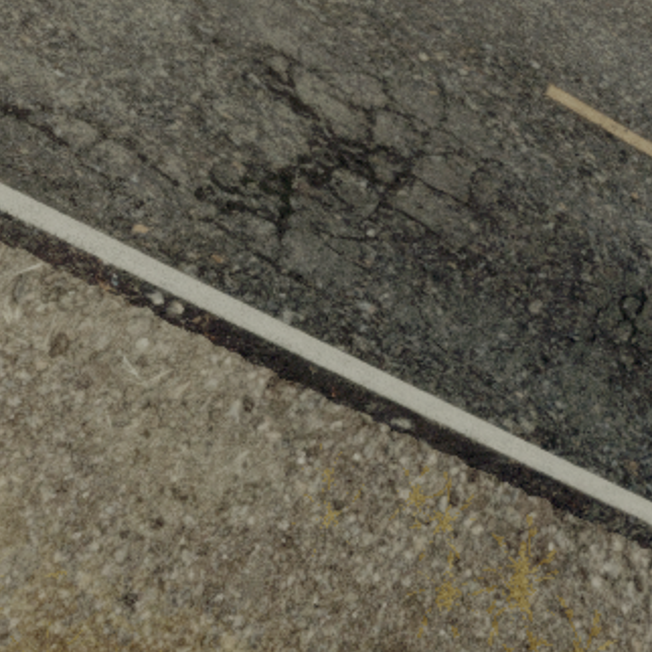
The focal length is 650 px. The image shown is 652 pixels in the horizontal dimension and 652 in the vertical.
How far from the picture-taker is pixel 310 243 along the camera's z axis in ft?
17.9

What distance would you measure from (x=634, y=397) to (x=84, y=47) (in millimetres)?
5627

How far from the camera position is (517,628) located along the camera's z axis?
206 inches

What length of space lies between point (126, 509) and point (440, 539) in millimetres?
2245

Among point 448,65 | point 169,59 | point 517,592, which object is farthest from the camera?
point 448,65

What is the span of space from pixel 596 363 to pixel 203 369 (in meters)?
3.35

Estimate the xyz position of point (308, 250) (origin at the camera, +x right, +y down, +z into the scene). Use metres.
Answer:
(-0.12, -0.65, 5.45)

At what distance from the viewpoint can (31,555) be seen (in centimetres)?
481

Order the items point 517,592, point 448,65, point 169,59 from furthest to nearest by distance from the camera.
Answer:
point 448,65 → point 169,59 → point 517,592

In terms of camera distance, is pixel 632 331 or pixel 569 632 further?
pixel 632 331

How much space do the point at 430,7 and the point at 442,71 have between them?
833 mm

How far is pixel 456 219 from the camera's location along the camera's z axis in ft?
18.9

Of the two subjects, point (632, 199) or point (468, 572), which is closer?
point (468, 572)

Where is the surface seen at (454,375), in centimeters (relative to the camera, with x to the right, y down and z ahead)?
(109, 39, 545)

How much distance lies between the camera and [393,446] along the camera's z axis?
5.35 metres

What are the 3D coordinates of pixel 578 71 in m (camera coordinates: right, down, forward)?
(2.81, -2.84, 6.54)

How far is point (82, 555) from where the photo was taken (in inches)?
191

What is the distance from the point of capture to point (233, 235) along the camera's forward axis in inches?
211

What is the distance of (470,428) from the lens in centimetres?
538

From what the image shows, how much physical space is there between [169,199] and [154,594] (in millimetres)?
2738

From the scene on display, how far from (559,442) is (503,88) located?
3.53m

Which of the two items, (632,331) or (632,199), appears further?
(632,199)

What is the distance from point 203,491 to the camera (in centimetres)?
507
